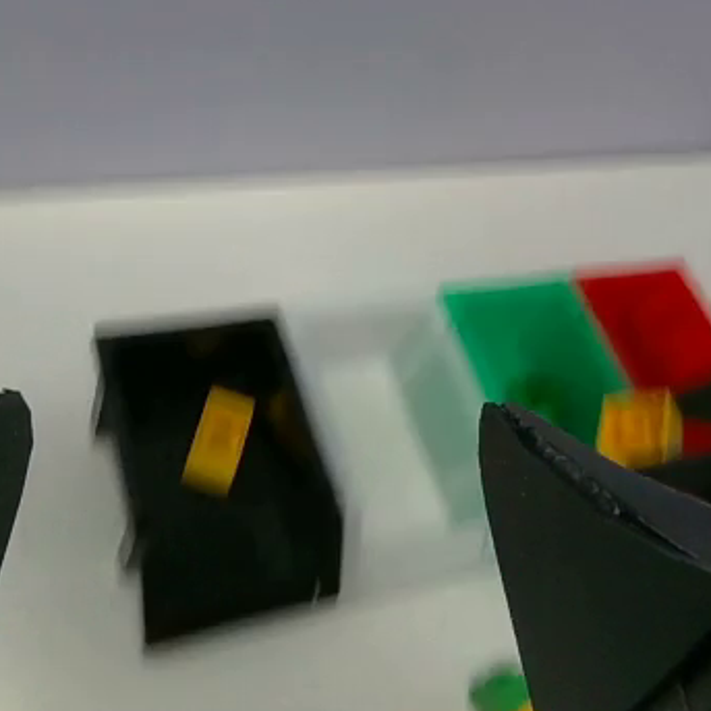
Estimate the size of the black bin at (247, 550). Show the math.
Real size ≈ 17.9 cm
Edges: (187, 326), (251, 615)
Size in pixels = √((251 - 187)² + (615 - 326)²) = 296 px
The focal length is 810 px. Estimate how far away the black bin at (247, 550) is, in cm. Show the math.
Distance from the camera = focal length · real size / size in pixels = 810 · 17.9 / 296 = 49.0 cm
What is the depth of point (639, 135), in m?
0.835
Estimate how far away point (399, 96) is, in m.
0.667
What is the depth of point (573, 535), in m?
0.102
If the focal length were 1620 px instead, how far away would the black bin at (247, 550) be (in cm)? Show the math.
Distance from the camera = focal length · real size / size in pixels = 1620 · 17.9 / 296 = 98.0 cm
